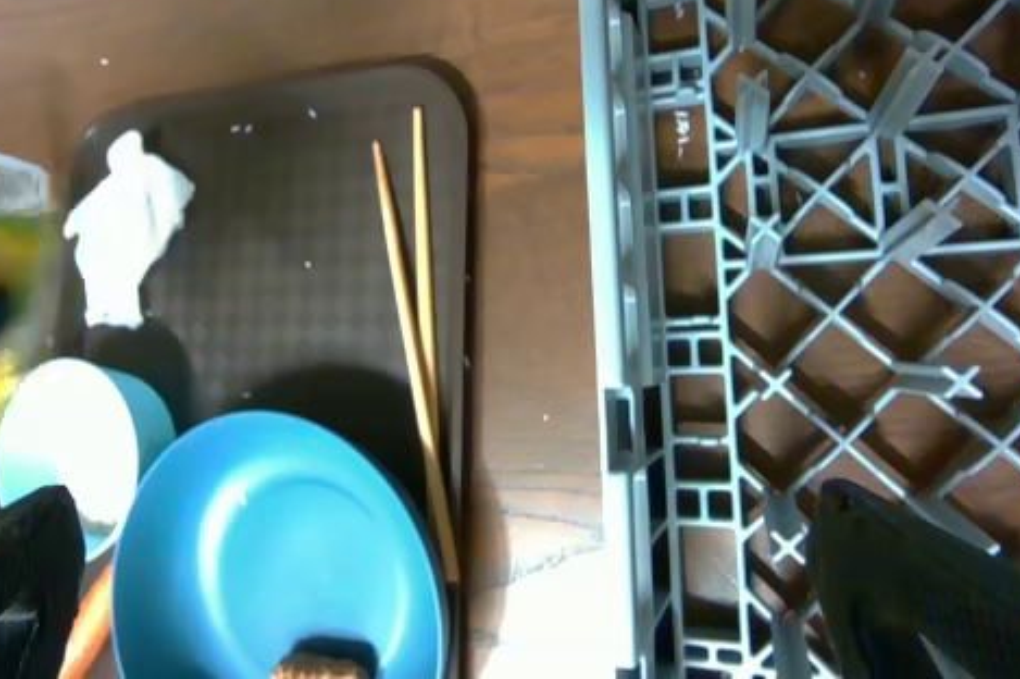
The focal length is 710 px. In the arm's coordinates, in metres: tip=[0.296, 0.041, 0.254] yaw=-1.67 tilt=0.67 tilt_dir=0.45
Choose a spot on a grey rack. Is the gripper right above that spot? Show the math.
Grey rack: at (690, 486)
Where the gripper would land: (643, 438)
Error right in the picture ~ 0.012 m
Error up in the picture ~ -0.025 m
Picture right, in the arm's axes = (cos(yaw), sin(yaw)) = (cos(-1.67), sin(-1.67)) = (-0.099, -0.995)
Picture up, in the arm's axes = (-sin(yaw), cos(yaw)) = (0.995, -0.099)
Move = error right * picture right + error up * picture up = 0.012 * (-0.099, -0.995) + (-0.025) * (0.995, -0.099) = (-0.026, -0.009) m
Goal = tip + move = (0.296, 0.041) + (-0.026, -0.009) = (0.270, 0.032) m
Distance to move = sqrt((-0.026)**2 + (-0.009)**2) = 0.028 m
Lined up (within 0.02 m)? 0.028 >= 0.02, so no
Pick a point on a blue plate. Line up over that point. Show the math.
Blue plate: at (275, 551)
Where the gripper would land: (643, 438)
Error right in the picture ~ -0.218 m
Error up in the picture ~ -0.079 m
Picture right, in the arm's axes = (cos(yaw), sin(yaw)) = (cos(-1.67), sin(-1.67)) = (-0.099, -0.995)
Picture up, in the arm's axes = (-sin(yaw), cos(yaw)) = (0.995, -0.099)
Move = error right * picture right + error up * picture up = -0.218 * (-0.099, -0.995) + (-0.079) * (0.995, -0.099) = (-0.057, 0.225) m
Goal = tip + move = (0.296, 0.041) + (-0.057, 0.225) = (0.239, 0.266) m
Distance to move = sqrt((-0.057)**2 + 0.225**2) = 0.232 m
Lined up before moving (within 0.02 m)? 0.232 >= 0.02, so no
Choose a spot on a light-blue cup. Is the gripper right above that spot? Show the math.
Light-blue cup: at (88, 431)
Where the gripper would land: (643, 438)
Error right in the picture ~ -0.360 m
Error up in the picture ~ -0.016 m
Picture right, in the arm's axes = (cos(yaw), sin(yaw)) = (cos(-1.67), sin(-1.67)) = (-0.099, -0.995)
Picture up, in the arm's axes = (-sin(yaw), cos(yaw)) = (0.995, -0.099)
Move = error right * picture right + error up * picture up = -0.360 * (-0.099, -0.995) + (-0.016) * (0.995, -0.099) = (0.020, 0.360) m
Goal = tip + move = (0.296, 0.041) + (0.020, 0.360) = (0.316, 0.401) m
Distance to move = sqrt(0.020**2 + 0.360**2) = 0.361 m
Lined up (within 0.02 m)? 0.361 >= 0.02, so no
